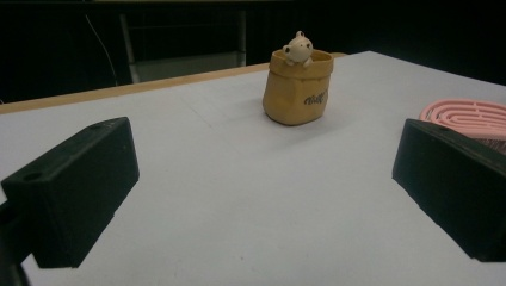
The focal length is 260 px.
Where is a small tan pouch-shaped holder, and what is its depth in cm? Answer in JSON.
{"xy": [296, 95], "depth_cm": 30.4}
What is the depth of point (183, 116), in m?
0.34
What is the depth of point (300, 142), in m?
0.29
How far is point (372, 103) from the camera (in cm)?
39.3
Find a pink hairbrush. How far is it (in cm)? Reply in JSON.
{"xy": [475, 117], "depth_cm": 27.9}
